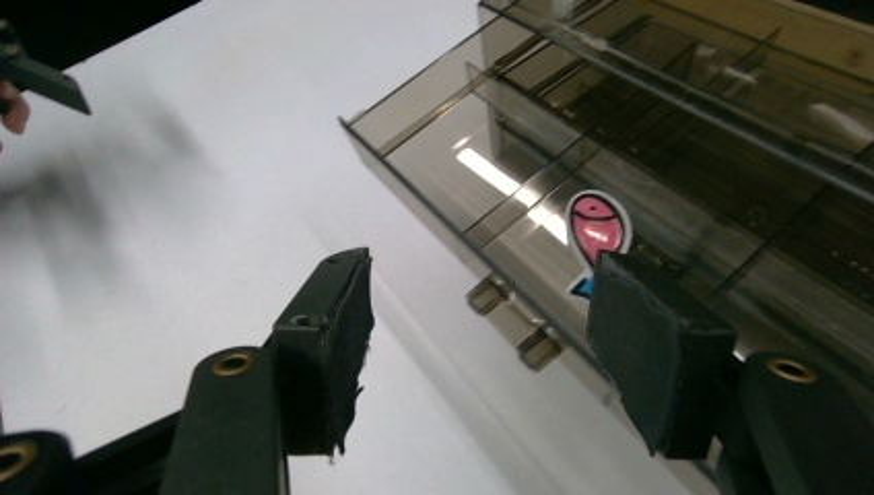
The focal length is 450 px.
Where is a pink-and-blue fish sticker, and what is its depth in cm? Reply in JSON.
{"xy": [598, 221], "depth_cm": 16.8}
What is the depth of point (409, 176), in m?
0.297
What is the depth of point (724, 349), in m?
0.067
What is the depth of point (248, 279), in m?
0.277
